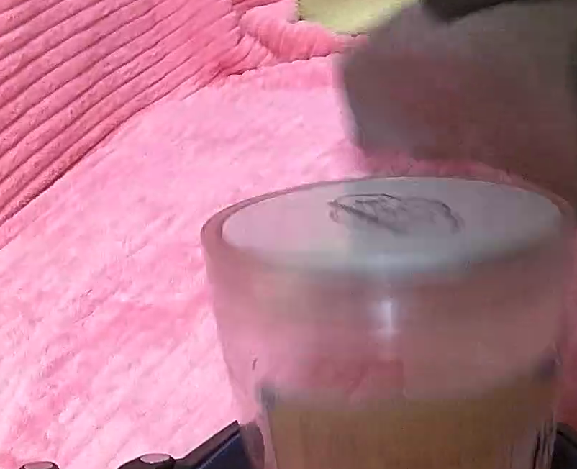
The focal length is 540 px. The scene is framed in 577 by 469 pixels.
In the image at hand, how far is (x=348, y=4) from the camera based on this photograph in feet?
1.890

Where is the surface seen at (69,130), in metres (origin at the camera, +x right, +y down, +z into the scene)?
(-0.223, -0.108, 0.502)

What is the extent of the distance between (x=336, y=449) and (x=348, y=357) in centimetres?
1.8

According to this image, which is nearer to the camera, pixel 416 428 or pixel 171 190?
pixel 416 428

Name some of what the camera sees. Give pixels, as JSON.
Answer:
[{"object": "gray cloth", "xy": [517, 88]}, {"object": "clear jar", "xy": [388, 354]}]

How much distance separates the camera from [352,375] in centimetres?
9.4

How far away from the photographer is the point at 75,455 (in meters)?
0.194

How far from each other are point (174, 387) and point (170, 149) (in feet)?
0.886

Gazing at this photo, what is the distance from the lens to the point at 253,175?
14.06 inches

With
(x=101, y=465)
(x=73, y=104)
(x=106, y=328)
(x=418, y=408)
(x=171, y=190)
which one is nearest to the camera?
(x=418, y=408)

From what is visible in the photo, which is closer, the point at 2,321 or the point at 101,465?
the point at 101,465

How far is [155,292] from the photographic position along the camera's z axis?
0.903 feet

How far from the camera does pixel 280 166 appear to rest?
0.356 metres

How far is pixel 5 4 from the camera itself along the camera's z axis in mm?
421

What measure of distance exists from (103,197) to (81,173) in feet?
0.269

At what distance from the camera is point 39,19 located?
0.452 meters

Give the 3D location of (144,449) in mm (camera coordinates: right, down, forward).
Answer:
(-57, 78, 187)

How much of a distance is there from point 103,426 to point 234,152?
24.0 centimetres
